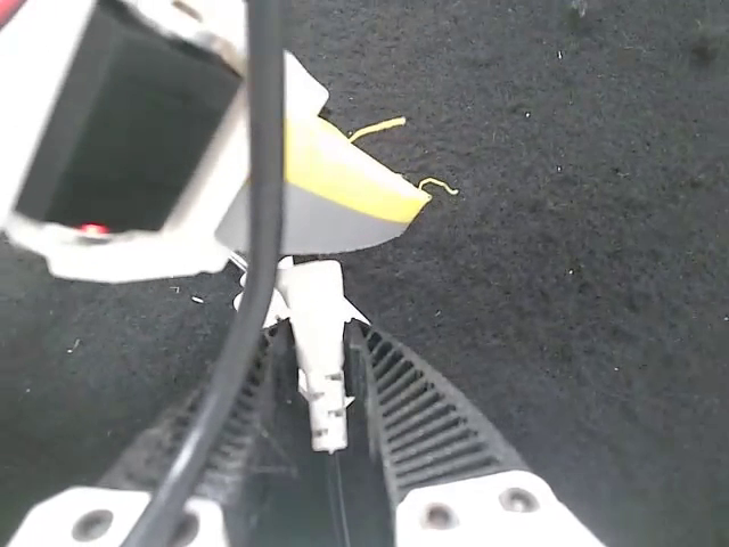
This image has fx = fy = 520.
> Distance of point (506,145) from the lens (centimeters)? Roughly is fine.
Looks like 22 centimeters.
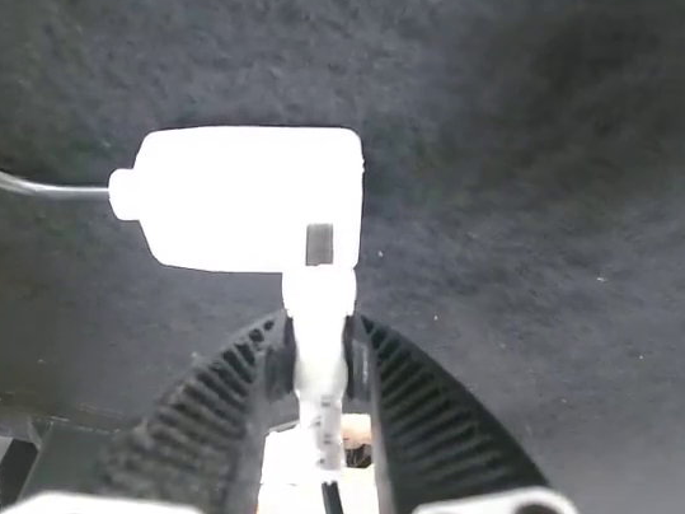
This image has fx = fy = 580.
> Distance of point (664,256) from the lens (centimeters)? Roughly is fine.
Looks like 15 centimeters.
